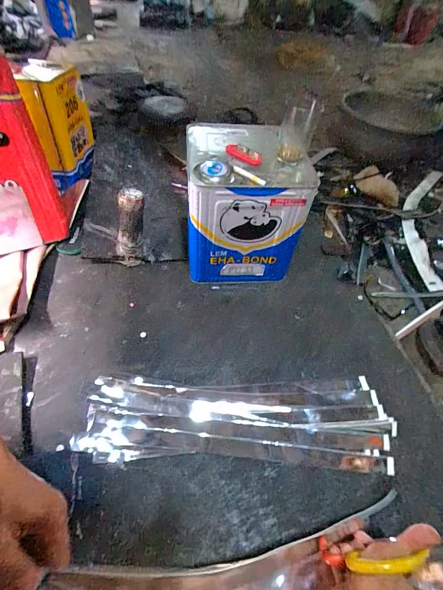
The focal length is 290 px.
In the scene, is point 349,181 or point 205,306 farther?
point 349,181

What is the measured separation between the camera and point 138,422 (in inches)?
19.49

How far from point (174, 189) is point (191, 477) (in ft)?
2.562

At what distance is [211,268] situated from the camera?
2.147 ft

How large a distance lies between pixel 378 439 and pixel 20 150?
829 millimetres

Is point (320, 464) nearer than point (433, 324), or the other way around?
point (320, 464)

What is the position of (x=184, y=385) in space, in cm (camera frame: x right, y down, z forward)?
(-7.0, 17.1, 55.1)

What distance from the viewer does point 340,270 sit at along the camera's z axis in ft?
2.423

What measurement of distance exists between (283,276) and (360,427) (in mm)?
345

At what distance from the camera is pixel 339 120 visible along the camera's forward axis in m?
1.100

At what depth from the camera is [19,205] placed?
616 mm

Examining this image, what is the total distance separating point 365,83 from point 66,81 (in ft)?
6.206

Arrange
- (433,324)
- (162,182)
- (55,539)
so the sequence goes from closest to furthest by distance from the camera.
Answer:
(55,539) < (433,324) < (162,182)

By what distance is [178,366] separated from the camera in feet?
1.881

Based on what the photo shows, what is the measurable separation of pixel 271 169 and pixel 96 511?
0.631m

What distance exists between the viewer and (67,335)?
58.5cm

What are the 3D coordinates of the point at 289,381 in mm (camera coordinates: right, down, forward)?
(132, 167, 562)

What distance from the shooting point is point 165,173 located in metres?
0.973

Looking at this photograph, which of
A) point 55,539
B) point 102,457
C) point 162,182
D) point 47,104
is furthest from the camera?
point 162,182

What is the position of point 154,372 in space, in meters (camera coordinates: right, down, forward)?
(-0.130, 0.150, 0.561)

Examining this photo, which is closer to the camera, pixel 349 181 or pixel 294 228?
pixel 294 228

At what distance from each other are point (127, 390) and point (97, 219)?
44.7cm

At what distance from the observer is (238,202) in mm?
518
